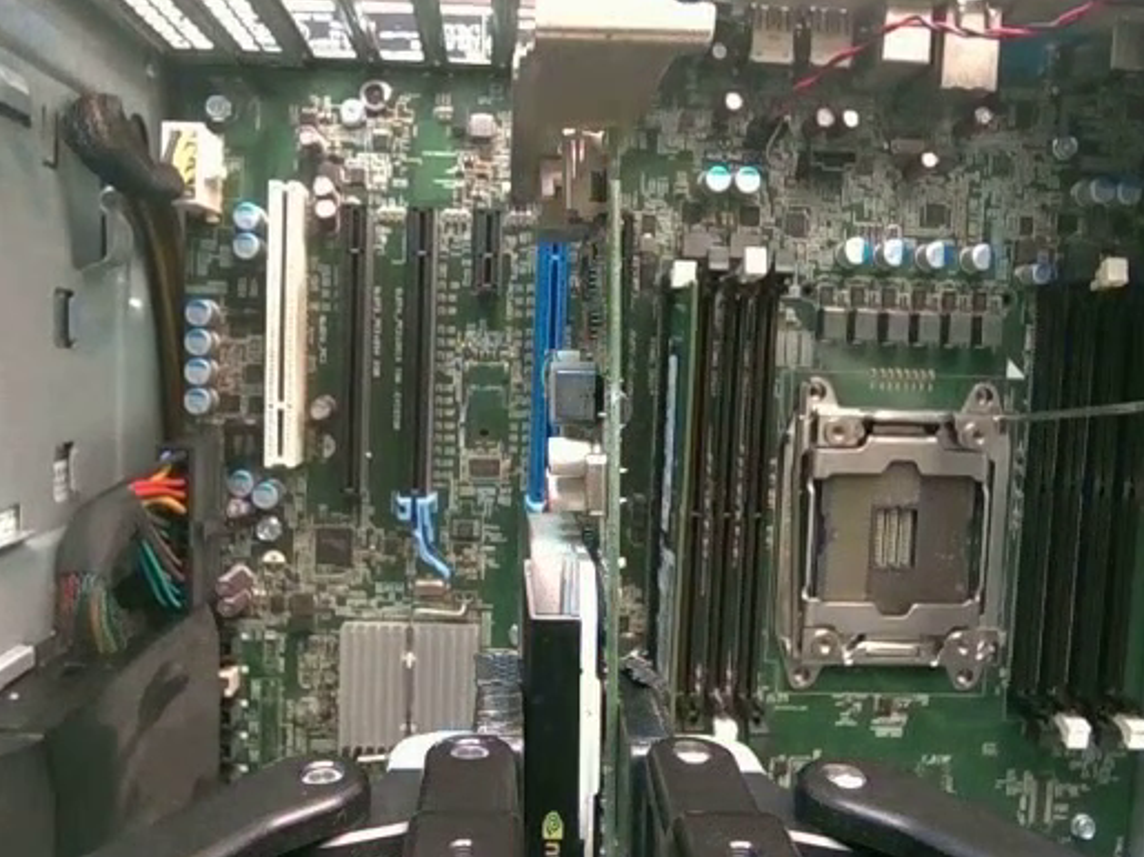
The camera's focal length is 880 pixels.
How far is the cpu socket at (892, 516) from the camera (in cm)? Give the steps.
True span ≈ 8.4 cm
Edge pixels: (887, 664), (897, 411)
Span in pixels = √((897 − 887)² + (664 − 411)²) = 253 px
Distance from the camera = focal length × true span ÷ span in pixels = 880 × 8.4 ÷ 253 = 29.2 cm
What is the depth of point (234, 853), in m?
0.085
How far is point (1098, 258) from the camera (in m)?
0.276
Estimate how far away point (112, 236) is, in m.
0.231
